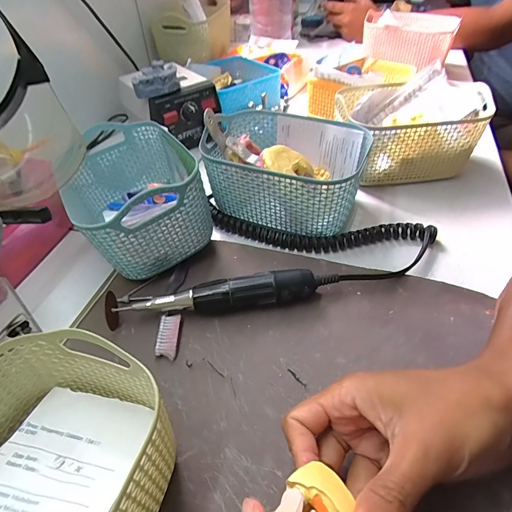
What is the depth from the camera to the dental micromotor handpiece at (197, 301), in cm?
30.2
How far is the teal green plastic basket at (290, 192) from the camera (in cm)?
38.6
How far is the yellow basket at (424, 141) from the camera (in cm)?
44.6
